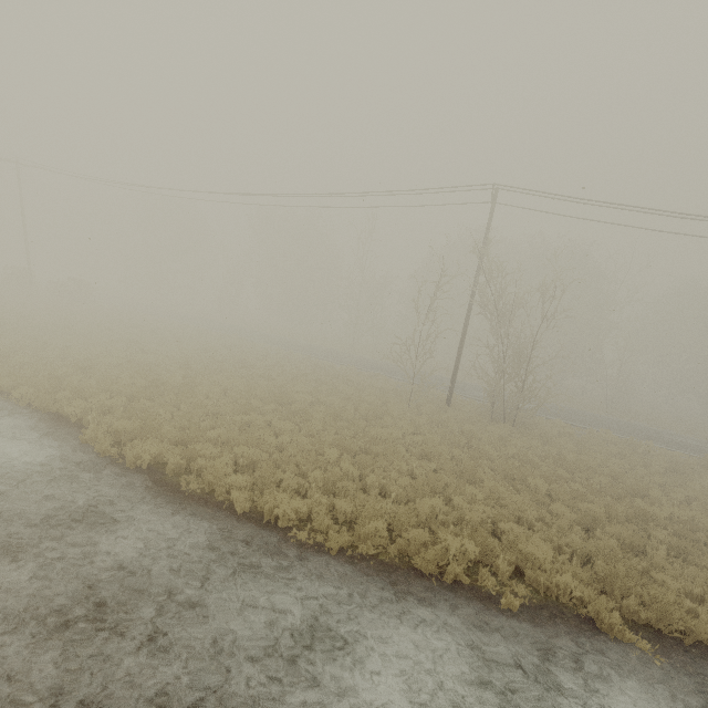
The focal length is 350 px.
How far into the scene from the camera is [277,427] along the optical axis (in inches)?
505

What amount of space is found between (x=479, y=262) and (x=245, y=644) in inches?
662

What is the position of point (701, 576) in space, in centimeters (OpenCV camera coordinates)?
(811, 519, 825)

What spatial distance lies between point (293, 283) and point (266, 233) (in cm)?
782

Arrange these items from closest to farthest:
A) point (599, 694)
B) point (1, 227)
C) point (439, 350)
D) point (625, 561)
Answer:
point (599, 694) < point (625, 561) < point (439, 350) < point (1, 227)

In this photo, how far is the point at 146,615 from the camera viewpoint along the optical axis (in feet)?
17.4

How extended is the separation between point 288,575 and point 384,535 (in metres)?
2.31

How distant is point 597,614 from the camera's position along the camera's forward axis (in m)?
6.66

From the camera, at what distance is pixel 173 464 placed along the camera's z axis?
9008mm

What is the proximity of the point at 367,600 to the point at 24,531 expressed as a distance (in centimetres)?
631

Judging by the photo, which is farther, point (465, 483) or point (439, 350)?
point (439, 350)

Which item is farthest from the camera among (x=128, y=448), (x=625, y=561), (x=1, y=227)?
(x=1, y=227)

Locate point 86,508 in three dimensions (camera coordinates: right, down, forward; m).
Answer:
(-5.51, 3.18, 7.30)

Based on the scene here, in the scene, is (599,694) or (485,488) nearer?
(599,694)

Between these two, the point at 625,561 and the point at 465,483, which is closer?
the point at 625,561

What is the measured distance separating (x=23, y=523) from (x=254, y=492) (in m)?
4.26

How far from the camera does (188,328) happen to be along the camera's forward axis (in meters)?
31.8

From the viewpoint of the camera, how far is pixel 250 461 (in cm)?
988
